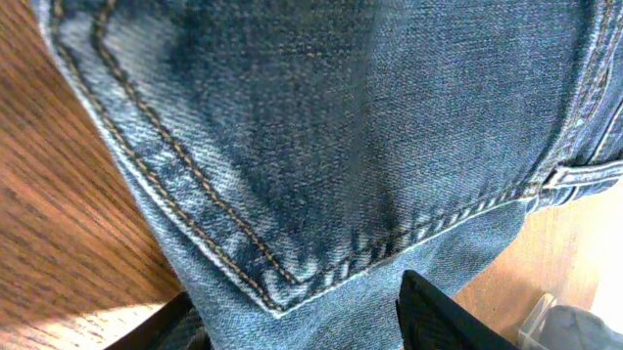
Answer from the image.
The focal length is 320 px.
distance camera the denim seen at 321,146
a. 3.4 cm
b. 25.3 cm
c. 6.6 cm
d. 12.9 cm
-> c
I need to know: is the spot at pixel 528,50 over 20 cm from the camera?
a. Yes
b. No
-> b
How far away does the container seen at 576,327 sit from the point where this was shot?
a. 12.4 cm
b. 34.4 cm
c. 20.7 cm
-> b
Next, the distance between the denim seen at 321,146 and the container seen at 576,327.
a. 43.6 cm
b. 23.0 cm
-> a
What is the distance between the spot at pixel 23,302 and the spot at pixel 52,74, measured point to point?
a. 1.1 cm
b. 2.3 cm
c. 10.7 cm
d. 5.0 cm
-> d
